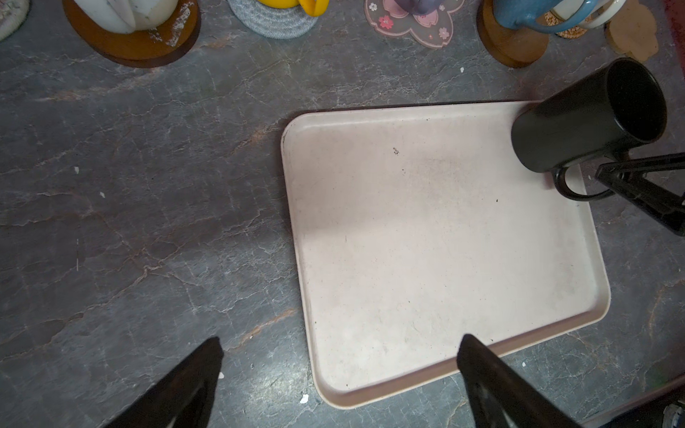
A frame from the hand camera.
- the point at column 233, row 56 camera range: 0.253 metres.
- the point at column 348, row 26 depth estimate: 0.287 metres.
- true distance the point at column 241, row 60 to the point at column 576, row 183: 0.441 metres.
